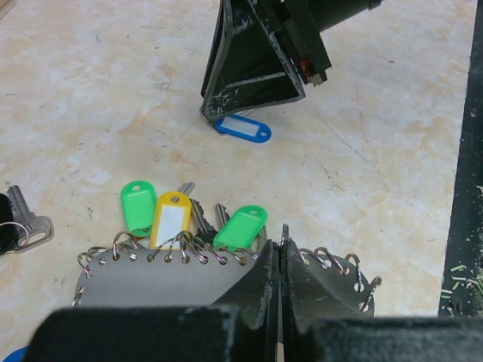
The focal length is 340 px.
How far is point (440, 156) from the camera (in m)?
0.29
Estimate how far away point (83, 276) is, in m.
0.17
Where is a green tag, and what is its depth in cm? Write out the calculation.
Location: (247, 221)
Opposite edges: (229, 220), (253, 238)
Apparent size = sqrt((253 - 229)**2 + (238 - 220)**2) = 30 px
True size ~ 2.0 cm
Distance = focal length * true size / apparent size = 340 * 2.0 / 30 = 22.7 cm
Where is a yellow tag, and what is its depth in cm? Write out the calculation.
Location: (173, 212)
Opposite edges: (153, 218), (188, 224)
Apparent size = sqrt((188 - 153)**2 + (224 - 218)**2) = 36 px
True size ~ 2.2 cm
Distance = focal length * true size / apparent size = 340 * 2.2 / 36 = 20.8 cm
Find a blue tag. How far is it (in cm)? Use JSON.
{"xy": [235, 125], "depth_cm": 27.8}
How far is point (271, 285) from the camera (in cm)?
9.6
